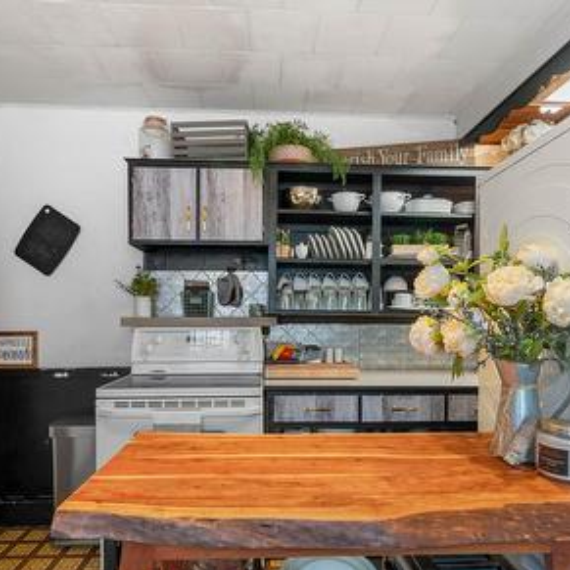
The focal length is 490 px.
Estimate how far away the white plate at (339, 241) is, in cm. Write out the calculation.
Edge pixels: (335, 226), (343, 259)
True size ≈ 21.5 cm
Size in pixels = √((343 − 335)² + (259 − 226)²) = 34 px
Distance = focal length × true size / size in pixels = 490 × 21.5 / 34 = 309.9 cm
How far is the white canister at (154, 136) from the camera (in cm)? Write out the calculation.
Edge pixels: (154, 114), (154, 159)
True size ≈ 26.6 cm
Size in pixels = 159 − 114 = 45 px
Distance = focal length × true size / size in pixels = 490 × 26.6 / 45 = 289.6 cm
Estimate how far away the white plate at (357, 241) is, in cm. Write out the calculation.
Edge pixels: (354, 227), (359, 260)
True size ≈ 20.9 cm
Size in pixels = √((359 − 354)² + (260 − 227)²) = 33 px
Distance = focal length × true size / size in pixels = 490 × 20.9 / 33 = 310.3 cm
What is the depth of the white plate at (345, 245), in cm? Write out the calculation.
Edge pixels: (345, 226), (345, 260)
True size ≈ 21.5 cm
Size in pixels = 260 − 226 = 34 px
Distance = focal length × true size / size in pixels = 490 × 21.5 / 34 = 309.9 cm
